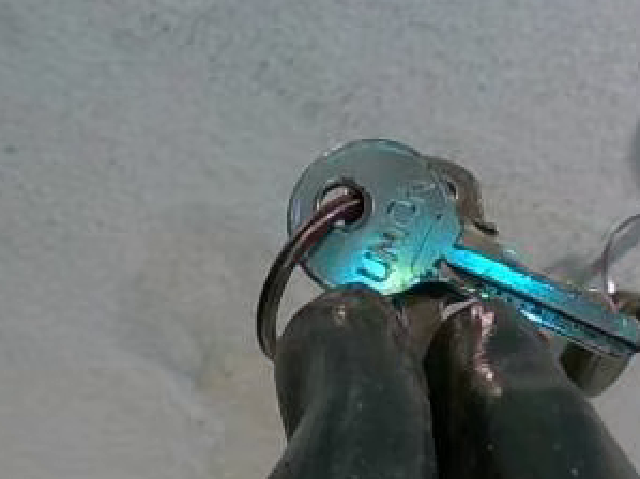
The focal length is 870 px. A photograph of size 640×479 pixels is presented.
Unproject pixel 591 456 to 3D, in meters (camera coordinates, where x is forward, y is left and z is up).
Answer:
(0.067, -0.022, -0.017)

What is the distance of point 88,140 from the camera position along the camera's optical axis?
10.66 inches

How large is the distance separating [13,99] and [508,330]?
8.57 inches

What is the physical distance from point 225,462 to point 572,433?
23.4cm

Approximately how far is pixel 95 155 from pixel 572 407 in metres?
0.221

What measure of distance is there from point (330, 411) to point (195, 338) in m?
0.212

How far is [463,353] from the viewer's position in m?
0.088

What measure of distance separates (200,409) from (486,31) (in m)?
0.149

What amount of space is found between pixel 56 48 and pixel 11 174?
4.2 cm

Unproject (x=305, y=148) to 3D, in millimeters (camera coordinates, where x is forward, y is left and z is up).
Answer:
(261, 4, 27)

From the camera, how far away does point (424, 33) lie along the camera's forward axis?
0.249 m

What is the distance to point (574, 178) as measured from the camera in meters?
0.250

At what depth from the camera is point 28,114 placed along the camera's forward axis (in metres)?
0.272

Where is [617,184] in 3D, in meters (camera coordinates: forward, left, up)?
(0.248, -0.086, 0.016)

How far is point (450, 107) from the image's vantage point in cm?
25.2

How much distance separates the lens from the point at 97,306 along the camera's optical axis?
283 millimetres

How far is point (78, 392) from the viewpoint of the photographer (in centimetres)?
29.1

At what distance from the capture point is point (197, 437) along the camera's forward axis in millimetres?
288
